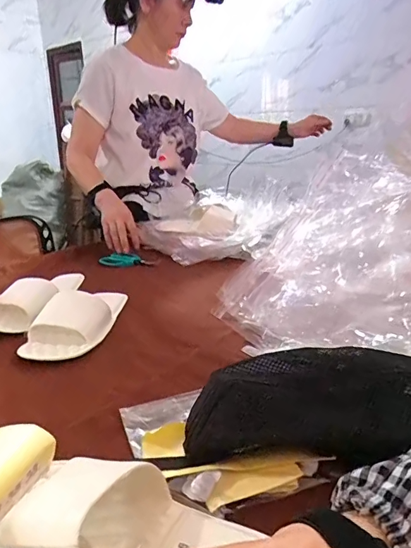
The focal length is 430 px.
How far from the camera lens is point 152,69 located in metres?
1.120

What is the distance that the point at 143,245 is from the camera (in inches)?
42.53

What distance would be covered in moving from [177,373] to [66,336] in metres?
0.165

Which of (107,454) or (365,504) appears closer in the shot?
(365,504)

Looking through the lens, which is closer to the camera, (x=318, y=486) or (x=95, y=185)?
(x=318, y=486)

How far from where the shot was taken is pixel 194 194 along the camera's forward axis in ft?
4.355

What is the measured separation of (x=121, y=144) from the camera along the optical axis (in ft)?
3.754

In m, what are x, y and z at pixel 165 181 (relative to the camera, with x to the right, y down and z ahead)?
(-0.110, -0.257, 1.202)

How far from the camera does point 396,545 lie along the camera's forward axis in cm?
22.6

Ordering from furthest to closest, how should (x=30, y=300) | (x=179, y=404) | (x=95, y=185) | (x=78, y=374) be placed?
(x=95, y=185) > (x=30, y=300) > (x=78, y=374) > (x=179, y=404)

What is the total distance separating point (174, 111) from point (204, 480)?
41.04 inches

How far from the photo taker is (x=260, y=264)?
599mm

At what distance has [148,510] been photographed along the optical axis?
13.32 inches

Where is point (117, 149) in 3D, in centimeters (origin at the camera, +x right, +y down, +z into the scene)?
(-23.7, -33.5, 115.4)

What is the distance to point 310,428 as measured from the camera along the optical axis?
15.56 inches

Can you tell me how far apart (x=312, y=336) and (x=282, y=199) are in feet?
2.114

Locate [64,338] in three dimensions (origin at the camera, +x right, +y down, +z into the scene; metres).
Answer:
(-0.196, 0.089, 0.596)

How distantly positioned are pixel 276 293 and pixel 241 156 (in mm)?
2376

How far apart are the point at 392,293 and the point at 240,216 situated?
656mm

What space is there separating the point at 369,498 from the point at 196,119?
123.6cm

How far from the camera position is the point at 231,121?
1393 mm

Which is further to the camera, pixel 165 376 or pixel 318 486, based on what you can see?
pixel 165 376

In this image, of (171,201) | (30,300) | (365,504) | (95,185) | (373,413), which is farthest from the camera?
(171,201)
